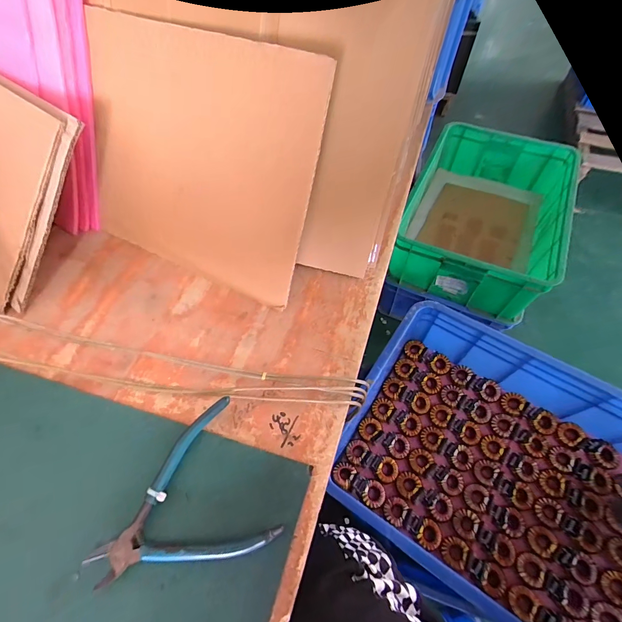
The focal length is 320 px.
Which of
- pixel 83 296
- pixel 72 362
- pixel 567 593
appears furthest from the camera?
pixel 567 593

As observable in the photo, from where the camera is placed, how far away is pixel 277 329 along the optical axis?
0.36 meters

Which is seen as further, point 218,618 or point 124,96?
point 124,96

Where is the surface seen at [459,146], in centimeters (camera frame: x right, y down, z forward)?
(51.2, -56.8, 112.2)

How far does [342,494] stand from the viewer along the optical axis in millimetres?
494

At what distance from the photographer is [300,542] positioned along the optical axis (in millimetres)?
261

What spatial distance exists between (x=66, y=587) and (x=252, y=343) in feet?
0.79

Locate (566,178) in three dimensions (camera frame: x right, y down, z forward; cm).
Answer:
(73.3, -38.1, 93.1)

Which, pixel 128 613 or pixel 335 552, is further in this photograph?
pixel 335 552

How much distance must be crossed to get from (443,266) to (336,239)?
562 mm

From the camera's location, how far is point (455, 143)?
1128 millimetres

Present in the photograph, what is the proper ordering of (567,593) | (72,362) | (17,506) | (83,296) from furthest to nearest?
(567,593) > (83,296) > (72,362) > (17,506)

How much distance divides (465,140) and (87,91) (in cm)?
111.6

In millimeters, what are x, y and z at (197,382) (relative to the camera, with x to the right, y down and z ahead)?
(-116, 73, 334)

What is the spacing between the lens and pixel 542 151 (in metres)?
0.99

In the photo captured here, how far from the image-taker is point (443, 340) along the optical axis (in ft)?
2.37

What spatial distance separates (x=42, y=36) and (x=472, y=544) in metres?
0.92

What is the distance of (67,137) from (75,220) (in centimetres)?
13.4

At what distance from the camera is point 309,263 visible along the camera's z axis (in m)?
0.40

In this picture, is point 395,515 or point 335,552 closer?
point 335,552

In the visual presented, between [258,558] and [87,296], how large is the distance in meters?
0.34

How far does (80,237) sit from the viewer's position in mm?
441

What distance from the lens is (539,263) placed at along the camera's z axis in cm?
85.9
